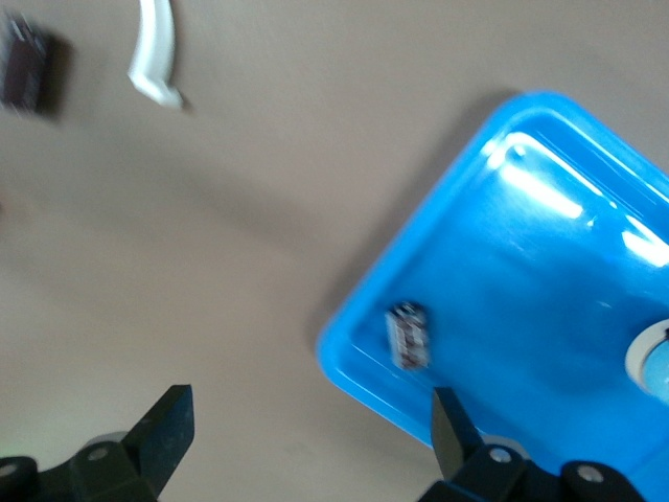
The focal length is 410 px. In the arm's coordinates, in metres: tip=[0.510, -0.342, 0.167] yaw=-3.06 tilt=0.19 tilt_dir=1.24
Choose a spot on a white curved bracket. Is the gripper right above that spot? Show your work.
White curved bracket: at (150, 72)
Going straight down, the gripper lands at: (341, 276)
Offset right in the image ≈ -0.129 m
Offset up in the image ≈ 0.156 m
Image right, in the arm's axes = (cos(yaw), sin(yaw)) = (cos(-3.06), sin(-3.06)) = (-0.997, -0.082)
Image up, in the arm's axes = (-sin(yaw), cos(yaw)) = (0.082, -0.997)
Move = offset right * image right + offset up * image up = -0.129 * (-0.997, -0.082) + 0.156 * (0.082, -0.997) = (0.141, -0.145) m
Goal = tip + move = (0.510, -0.342) + (0.141, -0.145) = (0.651, -0.487) m
Distance to move = sqrt(0.141^2 + (-0.145)^2) = 0.202 m
Lined up (within 0.02 m)? 0.202 >= 0.02, so no
